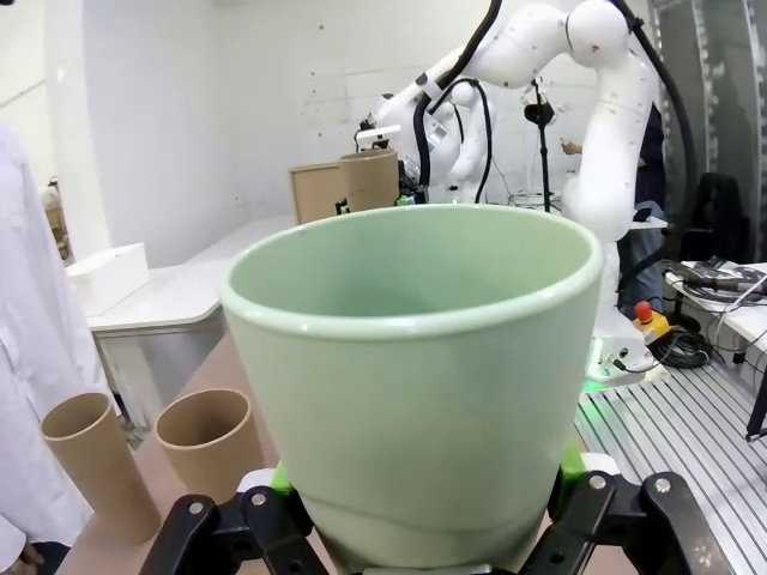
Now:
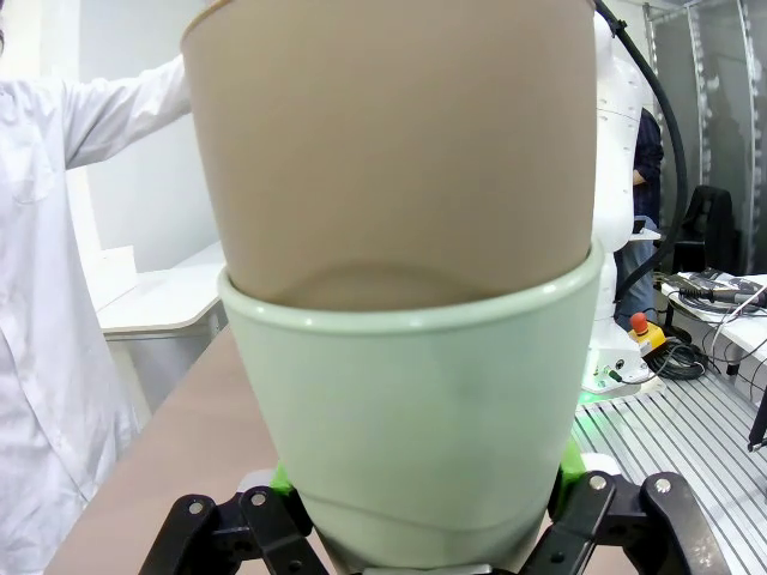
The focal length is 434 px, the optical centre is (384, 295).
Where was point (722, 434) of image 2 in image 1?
[725, 422]
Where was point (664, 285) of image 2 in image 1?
[669, 274]
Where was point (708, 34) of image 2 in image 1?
[713, 20]
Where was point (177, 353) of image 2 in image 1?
[190, 348]
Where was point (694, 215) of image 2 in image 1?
[701, 202]
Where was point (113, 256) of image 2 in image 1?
[124, 254]
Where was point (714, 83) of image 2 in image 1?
[720, 69]
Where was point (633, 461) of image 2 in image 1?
[636, 450]
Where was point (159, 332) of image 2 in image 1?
[172, 327]
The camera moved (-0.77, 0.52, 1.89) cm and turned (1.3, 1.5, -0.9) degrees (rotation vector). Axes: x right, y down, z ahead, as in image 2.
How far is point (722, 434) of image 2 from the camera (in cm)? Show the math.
Same point in image 1: (725, 422)
Lens distortion: too large to triangulate
Depth by eye ≈ 58.3 cm
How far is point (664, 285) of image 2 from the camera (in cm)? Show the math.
Same point in image 1: (669, 274)
Lens distortion: too large to triangulate
Depth by eye ≈ 101.6 cm
